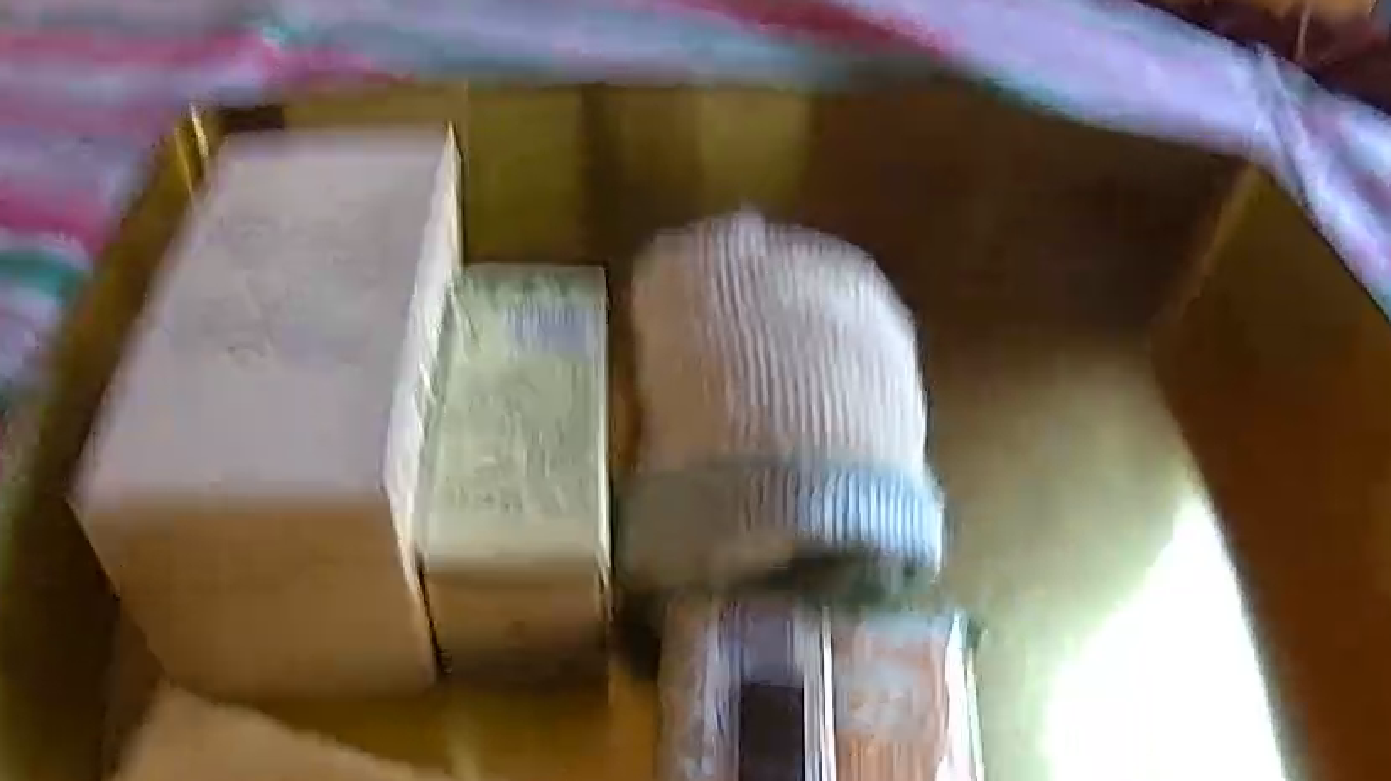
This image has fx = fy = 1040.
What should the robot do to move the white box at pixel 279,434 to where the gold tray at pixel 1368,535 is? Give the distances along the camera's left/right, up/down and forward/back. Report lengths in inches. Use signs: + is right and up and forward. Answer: +8.1, -0.6, +3.9
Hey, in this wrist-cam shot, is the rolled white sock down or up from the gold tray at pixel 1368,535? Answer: up
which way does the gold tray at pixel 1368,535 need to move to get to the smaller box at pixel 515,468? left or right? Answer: left
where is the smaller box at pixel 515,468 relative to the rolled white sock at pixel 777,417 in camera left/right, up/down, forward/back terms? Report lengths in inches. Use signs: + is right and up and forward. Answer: -1.7, -0.3, -0.4
